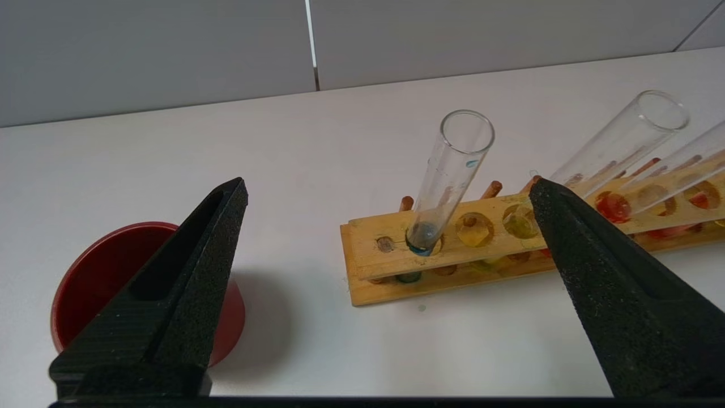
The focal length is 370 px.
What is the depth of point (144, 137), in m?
0.35
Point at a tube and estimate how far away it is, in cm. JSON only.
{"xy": [653, 118], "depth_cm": 13.3}
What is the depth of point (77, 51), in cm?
29.5
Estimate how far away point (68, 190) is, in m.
0.32
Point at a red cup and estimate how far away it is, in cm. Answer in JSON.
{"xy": [109, 262], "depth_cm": 21.2}
